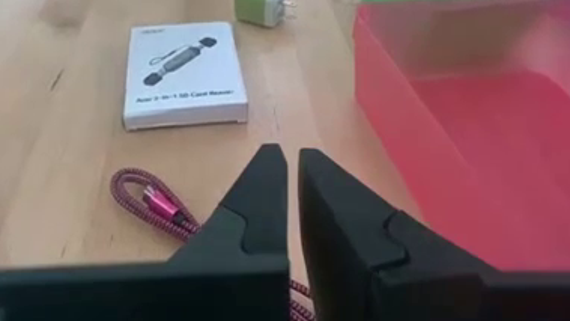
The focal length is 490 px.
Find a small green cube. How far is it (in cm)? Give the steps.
Location: (262, 2)
Opposite edges: (235, 4), (286, 4)
Apparent span = 286 − 235 = 51 px
Physical span ≈ 4.7 cm
Depth = focal length × physical span / apparent span = 490 × 4.7 / 51 = 45.2 cm
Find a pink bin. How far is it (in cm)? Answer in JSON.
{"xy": [533, 125], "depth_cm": 34.8}
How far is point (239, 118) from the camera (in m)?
0.34
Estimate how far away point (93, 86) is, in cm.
37.1
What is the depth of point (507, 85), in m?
0.39
